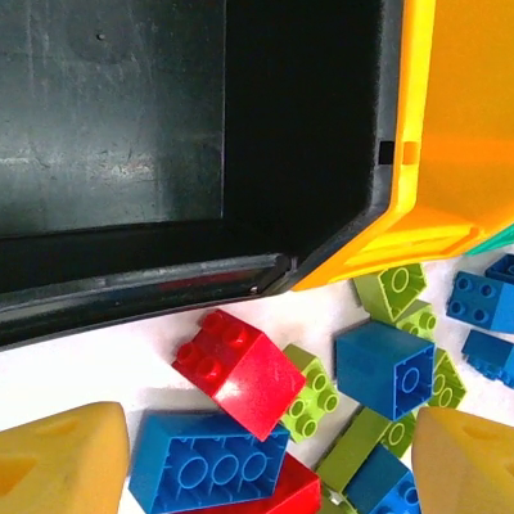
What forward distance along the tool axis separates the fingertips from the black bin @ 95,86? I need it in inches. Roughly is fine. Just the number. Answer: 4
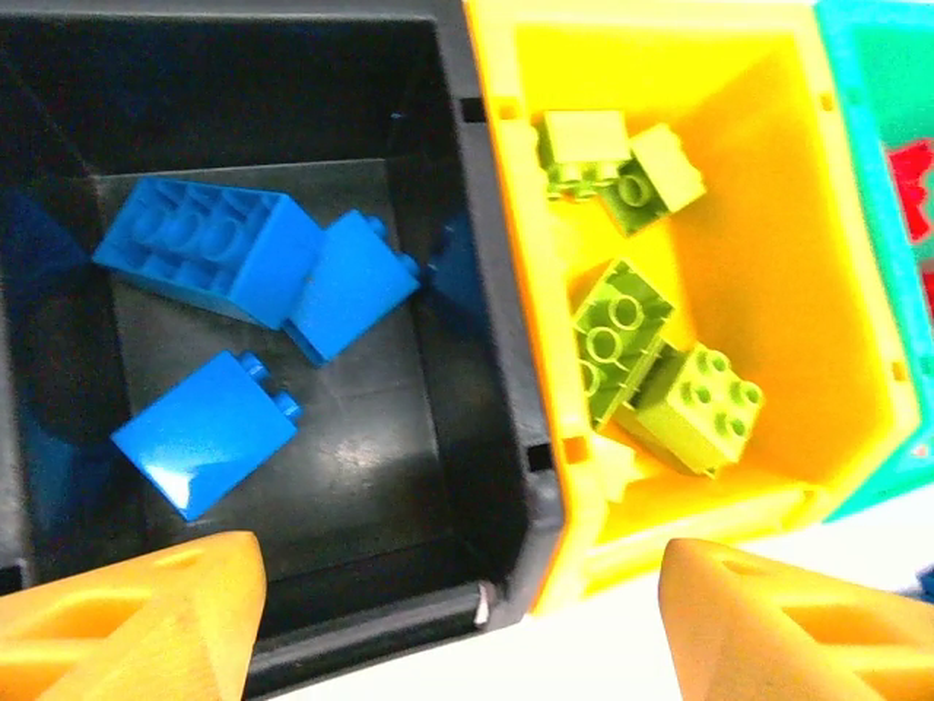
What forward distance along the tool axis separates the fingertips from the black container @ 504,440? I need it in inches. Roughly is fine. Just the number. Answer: 2
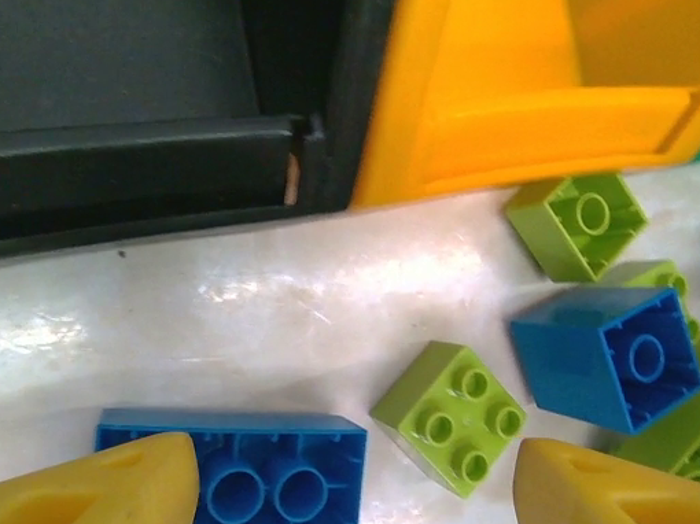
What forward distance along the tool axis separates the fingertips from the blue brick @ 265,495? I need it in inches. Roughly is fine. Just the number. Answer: 1
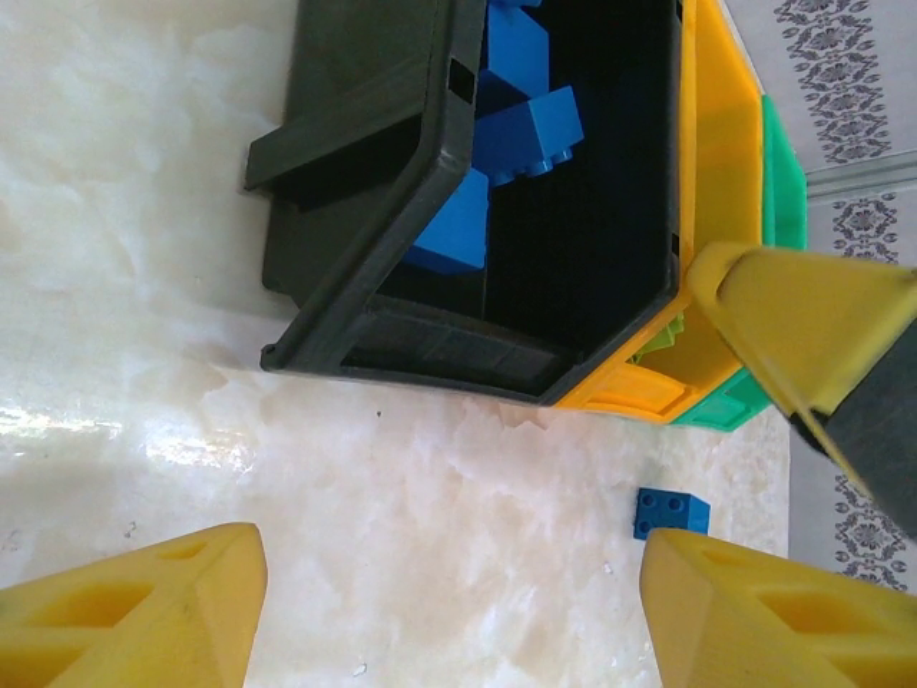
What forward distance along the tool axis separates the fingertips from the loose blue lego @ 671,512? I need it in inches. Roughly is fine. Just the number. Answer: 8
